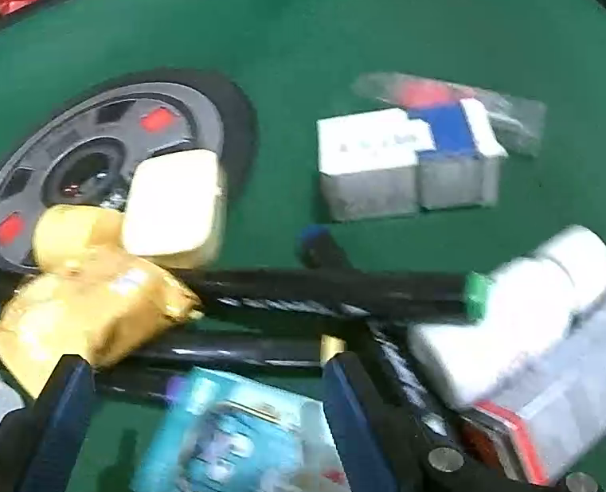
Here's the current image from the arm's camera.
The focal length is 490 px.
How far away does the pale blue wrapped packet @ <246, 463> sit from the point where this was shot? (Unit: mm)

about 151 mm

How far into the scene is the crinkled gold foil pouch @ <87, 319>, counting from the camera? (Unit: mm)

about 168 mm

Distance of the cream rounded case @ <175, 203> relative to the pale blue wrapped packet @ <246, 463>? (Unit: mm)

about 131 mm

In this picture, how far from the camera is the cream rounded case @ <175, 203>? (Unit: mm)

about 232 mm

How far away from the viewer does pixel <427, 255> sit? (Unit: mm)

about 211 mm

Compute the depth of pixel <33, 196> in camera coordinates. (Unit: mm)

about 298 mm

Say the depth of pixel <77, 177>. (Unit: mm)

about 299 mm

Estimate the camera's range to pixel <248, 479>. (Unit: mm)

about 148 mm

